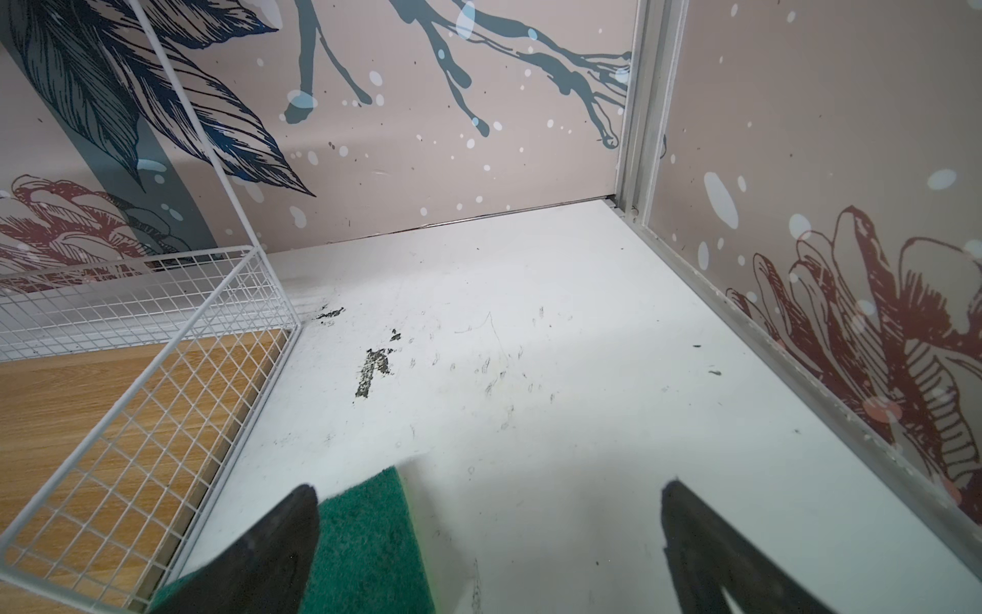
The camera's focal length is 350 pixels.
How far is the green sponge located at column 366, row 531 beyond where the jaws currently end, along the gripper axis? I need it in cm. Round it. Answer in JSON.

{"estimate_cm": 5}

In the gripper frame, how far must I translate up or down so I'm aligned with the green sponge located at column 366, row 531? I need it in cm. Round it. Answer in JSON. Use signs: + is up.

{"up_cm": -10}

Estimate how far the green sponge located at column 366, row 531 sits to the left or right of the gripper tips. I need it in cm. Round it. Answer in JSON. Count right as positive.

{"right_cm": -6}

